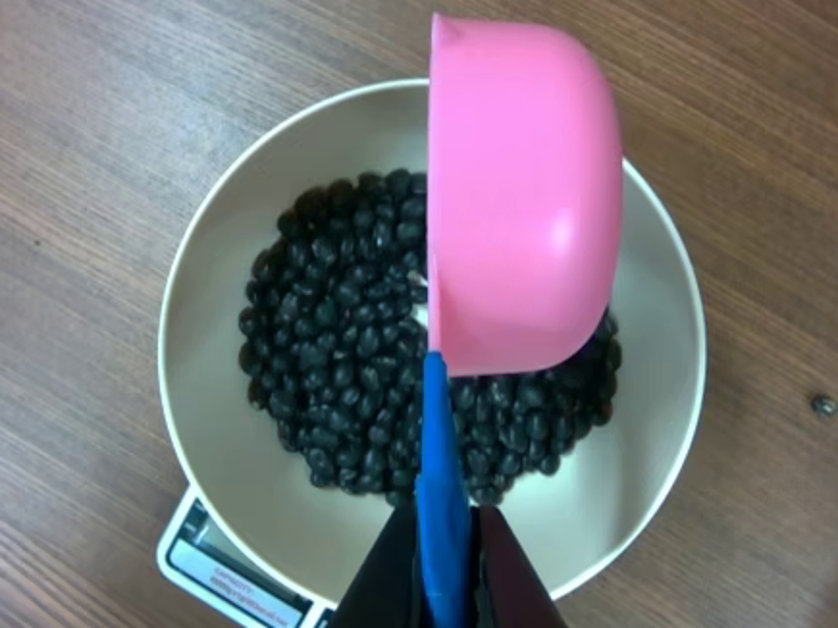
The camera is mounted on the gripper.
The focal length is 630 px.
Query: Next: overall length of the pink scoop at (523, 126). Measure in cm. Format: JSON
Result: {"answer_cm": 7.0}
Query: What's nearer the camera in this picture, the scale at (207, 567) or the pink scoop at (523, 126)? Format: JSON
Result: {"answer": "pink scoop"}
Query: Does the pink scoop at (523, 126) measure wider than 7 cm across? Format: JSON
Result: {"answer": false}
